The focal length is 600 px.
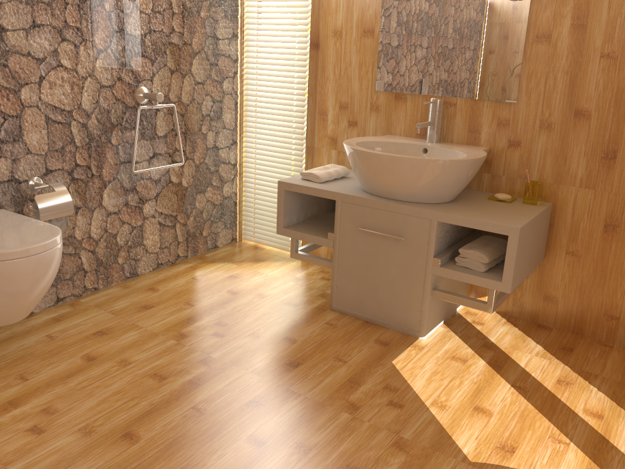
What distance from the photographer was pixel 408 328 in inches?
104

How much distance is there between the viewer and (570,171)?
8.47 ft

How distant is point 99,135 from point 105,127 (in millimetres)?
54

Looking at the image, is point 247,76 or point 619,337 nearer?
point 619,337

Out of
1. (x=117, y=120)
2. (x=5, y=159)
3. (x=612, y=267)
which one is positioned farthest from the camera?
(x=117, y=120)

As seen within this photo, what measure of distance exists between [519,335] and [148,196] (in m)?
1.89

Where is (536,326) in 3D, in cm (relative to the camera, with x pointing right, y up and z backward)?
(103, -42, -278)

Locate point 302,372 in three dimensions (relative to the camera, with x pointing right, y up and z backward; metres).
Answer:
(-0.04, -0.52, -2.30)

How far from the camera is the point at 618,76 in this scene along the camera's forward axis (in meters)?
2.40

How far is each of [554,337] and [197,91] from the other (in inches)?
83.8

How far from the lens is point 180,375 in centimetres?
224

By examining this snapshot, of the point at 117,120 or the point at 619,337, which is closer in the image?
the point at 619,337

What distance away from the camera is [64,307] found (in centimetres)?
275

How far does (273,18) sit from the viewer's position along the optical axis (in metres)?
3.25

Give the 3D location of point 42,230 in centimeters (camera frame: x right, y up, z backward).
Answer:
(-98, 2, -218)

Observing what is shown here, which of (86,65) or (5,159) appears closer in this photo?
(5,159)

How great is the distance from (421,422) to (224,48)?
223 centimetres

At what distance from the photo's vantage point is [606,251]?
8.45 feet

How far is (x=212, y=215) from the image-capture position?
3484 mm

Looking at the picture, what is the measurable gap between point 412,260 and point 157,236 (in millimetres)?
1378

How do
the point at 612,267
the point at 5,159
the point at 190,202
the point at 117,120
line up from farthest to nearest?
the point at 190,202 → the point at 117,120 → the point at 612,267 → the point at 5,159

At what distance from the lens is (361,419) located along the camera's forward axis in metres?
2.03

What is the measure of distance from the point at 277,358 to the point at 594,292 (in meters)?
1.41
